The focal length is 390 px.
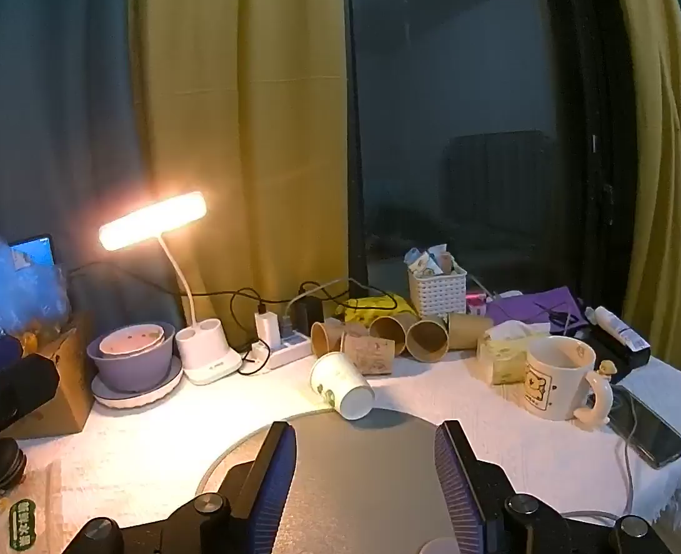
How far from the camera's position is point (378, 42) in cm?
78.1

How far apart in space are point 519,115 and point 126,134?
1014mm

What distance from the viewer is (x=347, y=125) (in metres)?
0.64

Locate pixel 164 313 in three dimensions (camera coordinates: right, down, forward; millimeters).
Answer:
(-324, 58, 653)

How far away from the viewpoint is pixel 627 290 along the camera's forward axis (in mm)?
951

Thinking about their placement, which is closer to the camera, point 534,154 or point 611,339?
point 611,339

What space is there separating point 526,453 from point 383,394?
228mm

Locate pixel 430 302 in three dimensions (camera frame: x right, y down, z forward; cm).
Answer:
(16.8, 4.6, 70.8)

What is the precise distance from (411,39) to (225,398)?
0.89m

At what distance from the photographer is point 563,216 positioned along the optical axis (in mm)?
1124

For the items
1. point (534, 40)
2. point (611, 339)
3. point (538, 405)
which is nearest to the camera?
point (538, 405)

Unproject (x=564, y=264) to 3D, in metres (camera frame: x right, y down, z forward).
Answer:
(0.759, -0.065, 1.159)

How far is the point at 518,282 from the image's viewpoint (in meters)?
1.12

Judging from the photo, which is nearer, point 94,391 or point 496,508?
point 496,508

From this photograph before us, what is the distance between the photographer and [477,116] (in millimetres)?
933

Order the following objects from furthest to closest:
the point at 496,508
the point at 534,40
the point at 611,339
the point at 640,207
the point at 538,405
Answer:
the point at 534,40 > the point at 640,207 > the point at 611,339 > the point at 538,405 > the point at 496,508

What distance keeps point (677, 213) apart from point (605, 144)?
0.30 meters

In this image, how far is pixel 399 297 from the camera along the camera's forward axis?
2.486 feet

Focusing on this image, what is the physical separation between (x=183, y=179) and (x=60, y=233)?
27.5cm

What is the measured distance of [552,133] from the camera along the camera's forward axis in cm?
105.2

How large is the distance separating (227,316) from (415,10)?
85.0cm

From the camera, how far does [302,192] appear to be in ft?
2.18

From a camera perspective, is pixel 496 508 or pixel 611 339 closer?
pixel 496 508
